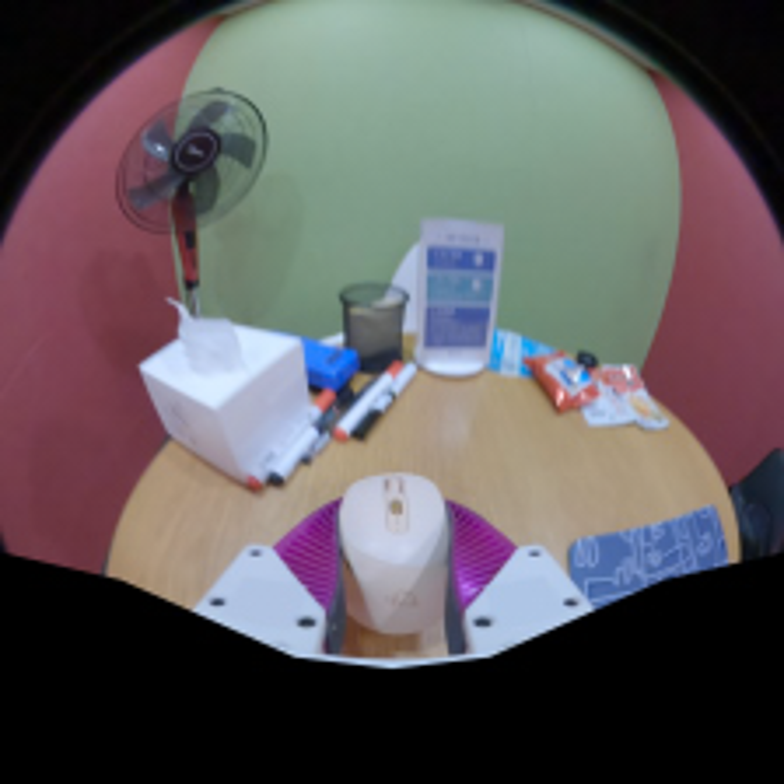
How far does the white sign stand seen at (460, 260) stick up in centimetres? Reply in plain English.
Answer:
I'd say 19.3 centimetres.
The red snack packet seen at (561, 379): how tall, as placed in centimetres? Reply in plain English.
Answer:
I'd say 3.3 centimetres.
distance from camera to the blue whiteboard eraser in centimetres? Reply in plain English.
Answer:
Approximately 34.7 centimetres.
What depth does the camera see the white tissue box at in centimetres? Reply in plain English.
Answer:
Approximately 21.8 centimetres.
